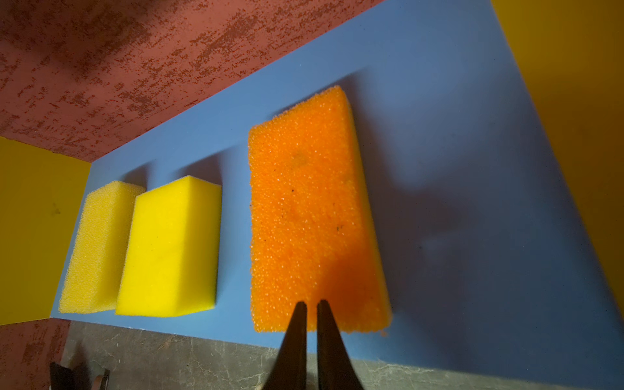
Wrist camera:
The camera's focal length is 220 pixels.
How wide is the yellow sponge at (170, 270) where the fingers would close on it?
A. 2.8 in B. 4.8 in
A. 2.8 in
